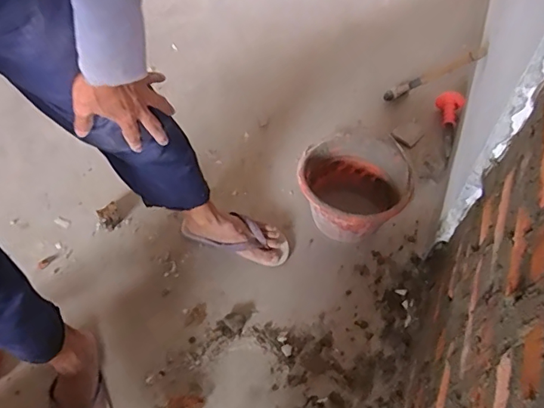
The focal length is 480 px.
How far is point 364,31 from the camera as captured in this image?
68.80 inches

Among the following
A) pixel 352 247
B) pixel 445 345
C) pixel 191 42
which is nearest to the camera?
pixel 445 345

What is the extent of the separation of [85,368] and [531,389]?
0.724 meters

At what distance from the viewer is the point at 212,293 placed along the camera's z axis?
1019 mm

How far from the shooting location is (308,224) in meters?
1.137

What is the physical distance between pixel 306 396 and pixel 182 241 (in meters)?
0.426

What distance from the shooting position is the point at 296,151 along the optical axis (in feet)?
4.189

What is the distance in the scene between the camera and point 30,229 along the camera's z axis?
3.603 feet

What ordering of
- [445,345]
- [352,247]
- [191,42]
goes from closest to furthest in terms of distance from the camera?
1. [445,345]
2. [352,247]
3. [191,42]

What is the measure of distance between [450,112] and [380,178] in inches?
14.51

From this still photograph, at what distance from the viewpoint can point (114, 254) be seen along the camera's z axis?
1.083 metres

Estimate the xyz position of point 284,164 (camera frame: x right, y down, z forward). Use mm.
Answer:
(32, -104, 1253)

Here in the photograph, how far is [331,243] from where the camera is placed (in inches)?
43.62

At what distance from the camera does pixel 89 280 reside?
1.049 metres

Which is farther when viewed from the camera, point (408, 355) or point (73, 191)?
point (73, 191)

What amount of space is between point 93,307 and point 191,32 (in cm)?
99.9

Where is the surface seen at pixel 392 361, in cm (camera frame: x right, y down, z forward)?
(23.7, 31.1, 94.9)

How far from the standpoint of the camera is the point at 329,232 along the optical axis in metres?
1.100

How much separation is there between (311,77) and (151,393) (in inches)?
43.09

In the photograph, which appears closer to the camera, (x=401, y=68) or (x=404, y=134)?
(x=404, y=134)

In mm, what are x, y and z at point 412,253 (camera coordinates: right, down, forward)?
(320, 112, 1088)

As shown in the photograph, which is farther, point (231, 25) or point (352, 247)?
point (231, 25)

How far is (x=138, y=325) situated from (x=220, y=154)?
49.2 cm
